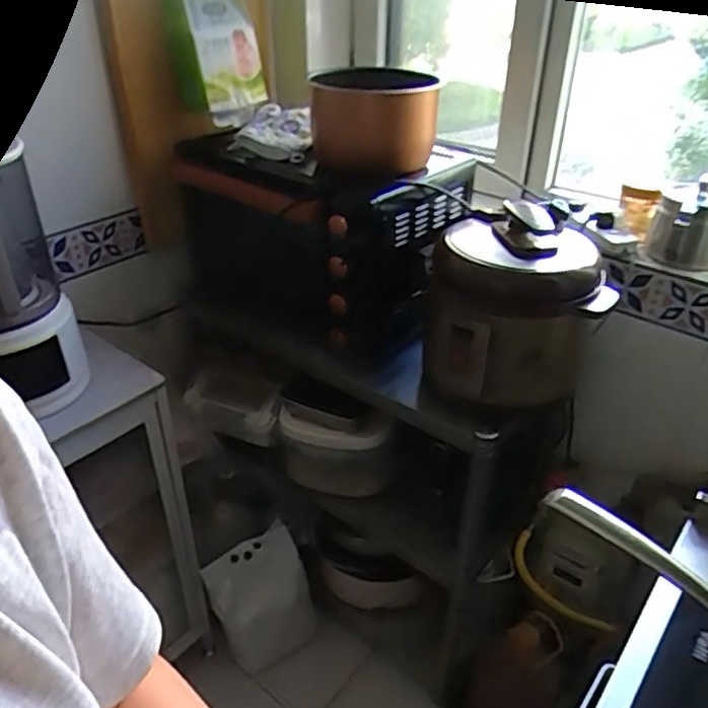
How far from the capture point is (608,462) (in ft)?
4.343

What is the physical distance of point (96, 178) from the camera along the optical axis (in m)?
1.233

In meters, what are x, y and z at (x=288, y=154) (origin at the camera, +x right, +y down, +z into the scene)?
(-0.119, -0.362, 1.143)

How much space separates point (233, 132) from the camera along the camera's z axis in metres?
1.198

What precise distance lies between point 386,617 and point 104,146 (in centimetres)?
118.8

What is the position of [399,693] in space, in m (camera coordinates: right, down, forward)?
(0.102, 0.766, 1.419)

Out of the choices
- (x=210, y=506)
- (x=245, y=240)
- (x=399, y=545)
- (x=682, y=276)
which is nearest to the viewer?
(x=682, y=276)

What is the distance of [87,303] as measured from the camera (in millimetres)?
1436

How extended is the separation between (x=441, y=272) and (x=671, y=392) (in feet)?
1.704

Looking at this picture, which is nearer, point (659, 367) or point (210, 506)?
point (659, 367)

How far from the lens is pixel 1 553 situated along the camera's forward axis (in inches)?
9.19

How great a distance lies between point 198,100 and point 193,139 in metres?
0.074

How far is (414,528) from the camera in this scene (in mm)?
1272

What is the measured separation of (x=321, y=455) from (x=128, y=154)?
71.7cm

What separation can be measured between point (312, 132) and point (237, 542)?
2.949 ft

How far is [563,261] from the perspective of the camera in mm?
951

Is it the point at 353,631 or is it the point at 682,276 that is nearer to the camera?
the point at 682,276

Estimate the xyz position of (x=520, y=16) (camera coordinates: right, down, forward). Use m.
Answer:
(0.327, -0.661, 1.232)

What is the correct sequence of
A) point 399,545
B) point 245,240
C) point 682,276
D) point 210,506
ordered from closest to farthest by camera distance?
point 682,276
point 245,240
point 399,545
point 210,506

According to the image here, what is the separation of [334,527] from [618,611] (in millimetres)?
615

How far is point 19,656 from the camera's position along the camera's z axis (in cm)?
21.9

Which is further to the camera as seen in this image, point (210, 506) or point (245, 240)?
point (210, 506)

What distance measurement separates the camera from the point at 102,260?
1273mm
